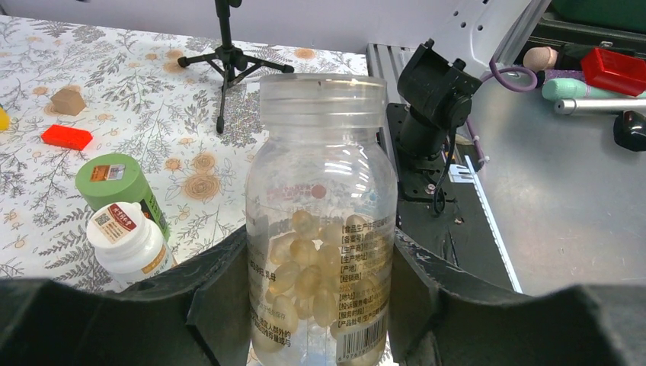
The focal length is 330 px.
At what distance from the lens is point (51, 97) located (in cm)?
44.8

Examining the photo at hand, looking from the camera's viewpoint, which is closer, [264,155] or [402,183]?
[264,155]

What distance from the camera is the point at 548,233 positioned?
423 mm

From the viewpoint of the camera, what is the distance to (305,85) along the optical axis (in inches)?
3.38

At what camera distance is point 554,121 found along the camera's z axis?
58.9 cm

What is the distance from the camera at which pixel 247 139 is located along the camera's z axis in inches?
18.66

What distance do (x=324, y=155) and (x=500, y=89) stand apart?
668 millimetres

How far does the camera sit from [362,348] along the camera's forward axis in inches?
4.08

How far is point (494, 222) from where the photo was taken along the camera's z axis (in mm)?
422

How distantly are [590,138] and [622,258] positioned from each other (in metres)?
0.253

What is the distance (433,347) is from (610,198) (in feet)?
1.859

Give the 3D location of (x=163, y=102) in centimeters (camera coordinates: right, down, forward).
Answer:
(-25.0, -13.0, 50.6)

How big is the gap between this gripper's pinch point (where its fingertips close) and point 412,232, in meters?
0.276

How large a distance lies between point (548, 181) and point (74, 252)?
2.035 ft

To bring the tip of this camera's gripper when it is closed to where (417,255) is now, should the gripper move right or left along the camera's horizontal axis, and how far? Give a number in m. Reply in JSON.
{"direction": "right", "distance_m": 0.031}

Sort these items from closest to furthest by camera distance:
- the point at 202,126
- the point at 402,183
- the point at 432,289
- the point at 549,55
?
1. the point at 432,289
2. the point at 402,183
3. the point at 202,126
4. the point at 549,55

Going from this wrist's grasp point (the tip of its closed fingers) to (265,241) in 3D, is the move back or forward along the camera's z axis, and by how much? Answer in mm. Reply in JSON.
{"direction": "back", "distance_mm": 51}

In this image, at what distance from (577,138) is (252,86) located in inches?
22.38

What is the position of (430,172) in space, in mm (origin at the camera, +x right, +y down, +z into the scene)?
(148, -19, 455)

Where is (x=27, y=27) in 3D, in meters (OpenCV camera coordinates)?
(-0.544, -0.290, 0.595)

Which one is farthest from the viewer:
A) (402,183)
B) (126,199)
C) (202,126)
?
(202,126)

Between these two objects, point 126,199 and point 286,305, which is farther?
point 126,199

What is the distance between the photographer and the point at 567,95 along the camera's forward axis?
592 millimetres

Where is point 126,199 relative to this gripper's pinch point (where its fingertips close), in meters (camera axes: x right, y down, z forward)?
(-0.165, -0.008, 0.125)

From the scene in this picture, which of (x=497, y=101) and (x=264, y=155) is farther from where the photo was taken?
(x=497, y=101)

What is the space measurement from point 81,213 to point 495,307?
0.442 metres

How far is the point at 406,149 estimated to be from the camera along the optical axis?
0.467m
